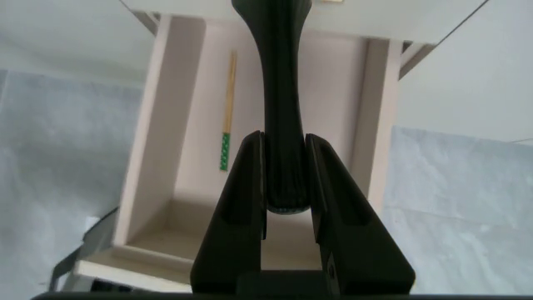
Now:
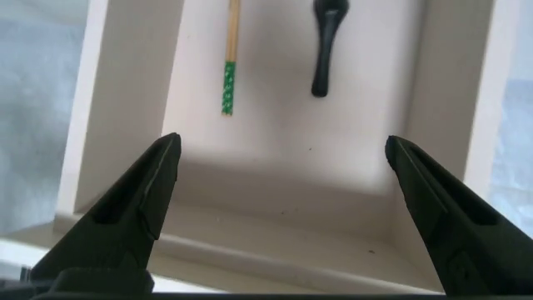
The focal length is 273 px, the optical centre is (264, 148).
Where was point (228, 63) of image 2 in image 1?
[225, 134]
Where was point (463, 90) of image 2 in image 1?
[369, 168]
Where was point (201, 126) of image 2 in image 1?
[204, 178]
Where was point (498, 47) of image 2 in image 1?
[383, 147]
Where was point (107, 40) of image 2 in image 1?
[149, 133]
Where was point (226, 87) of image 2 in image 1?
[223, 151]
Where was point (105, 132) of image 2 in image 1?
[144, 190]
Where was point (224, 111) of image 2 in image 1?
[221, 168]
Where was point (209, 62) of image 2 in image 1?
[211, 133]
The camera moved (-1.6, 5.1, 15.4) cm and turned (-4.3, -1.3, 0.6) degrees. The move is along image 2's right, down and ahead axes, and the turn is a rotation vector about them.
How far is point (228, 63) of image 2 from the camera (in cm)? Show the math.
Same point in image 1: (225, 134)
Lens distortion: small
Corrected for the turn = (225, 134) rotated by (4.3, 1.3, -0.6) degrees = (231, 114)
Shift in y = 114 - 63 = 51 px
Pixels from centre = 114 - 148 = -34 px
Depth = (focal length * move down - pixels from centre * move ahead) / shift = (273 * 5.1 - (-34) * 15.4) / 51 = (1392.3 - (-523.6)) / 51 = 1915.9 / 51 = 37.6 cm
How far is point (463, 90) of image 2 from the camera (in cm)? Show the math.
Same point in image 1: (369, 168)
Lens distortion: small
Corrected for the turn = (369, 168) rotated by (4.3, 1.3, -0.6) degrees = (376, 146)
Shift in x = 376 - 463 = -87 px
Pixels from centre = 376 - 264 = 112 px
Depth = (focal length * move right - pixels from centre * move ahead) / shift = (273 * (-1.6) - 112 * 15.4) / (-87) = (-436.8 - 1724.8) / (-87) = -2161.6 / (-87) = 24.8 cm
